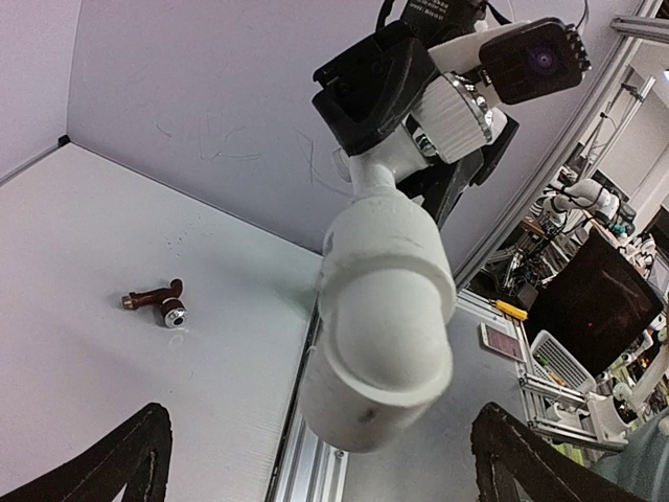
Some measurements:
[request] Need the farther of the surface at (305, 342) and the surface at (214, 409) from the camera.
[reply] That's the surface at (305, 342).
[request] Where along the depth axis is the surface at (180, 361), counting from the camera in inches?
[reply] About 18.5 inches.
[request] ok so the surface at (181, 315) and the surface at (545, 51), which one is further away from the camera in this shot
[reply] The surface at (181, 315) is further away.
[request] Given 9 inches, is the surface at (436, 178) nearer the camera than that?
[reply] yes
[request] What's the range from the camera to the surface at (92, 266) in inches?
[reply] It's about 20.1 inches away.
[request] Distance of the surface at (305, 342) relative to the surface at (436, 178) in inches?
[reply] Approximately 19.2 inches.
